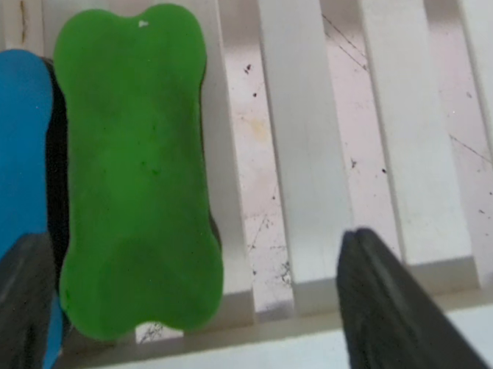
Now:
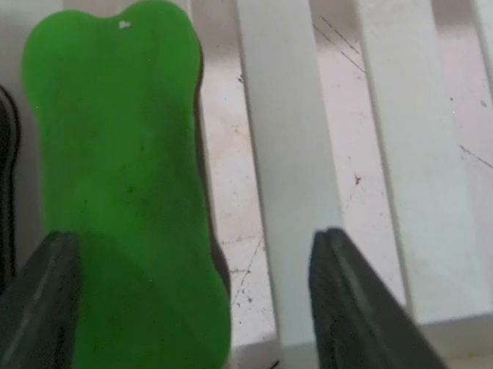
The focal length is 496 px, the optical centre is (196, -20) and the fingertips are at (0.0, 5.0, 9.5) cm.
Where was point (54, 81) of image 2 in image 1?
[80, 69]
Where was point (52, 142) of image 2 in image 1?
[77, 119]
